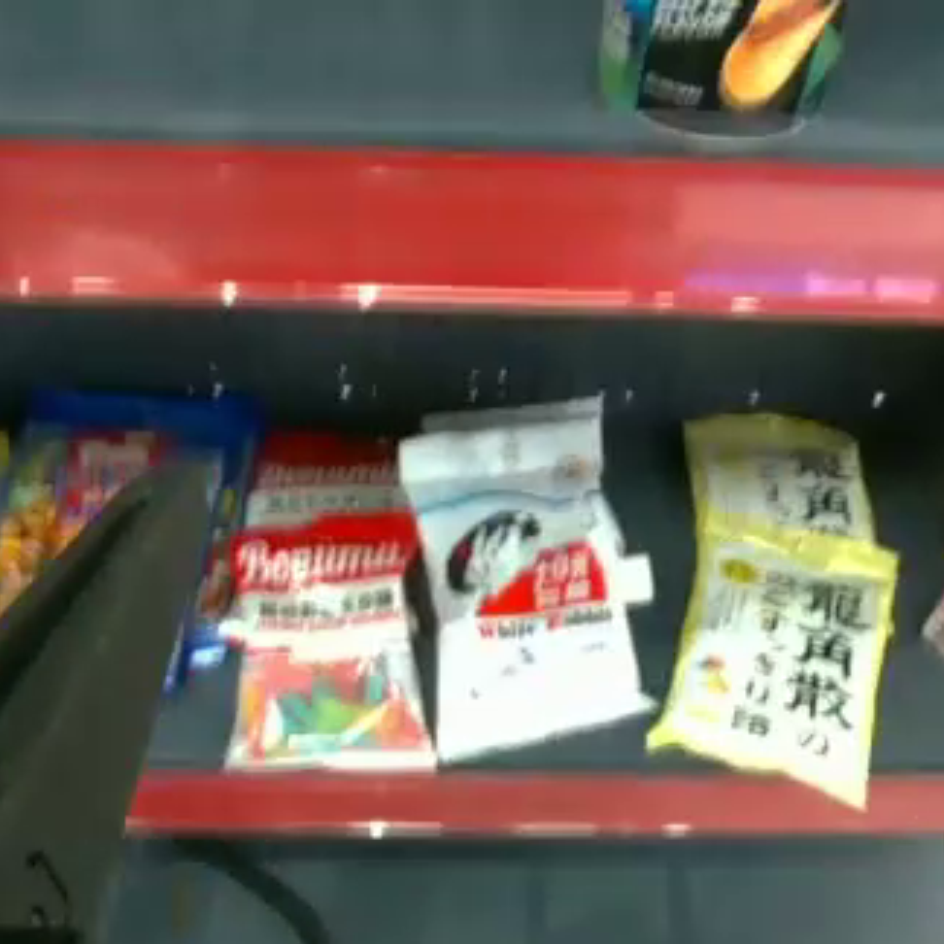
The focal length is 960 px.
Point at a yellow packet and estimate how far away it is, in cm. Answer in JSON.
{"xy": [785, 598], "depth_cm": 64.7}
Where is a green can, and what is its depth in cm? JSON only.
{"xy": [724, 53], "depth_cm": 24.1}
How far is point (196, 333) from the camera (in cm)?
69.3
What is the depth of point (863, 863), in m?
0.957
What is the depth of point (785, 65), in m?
0.242
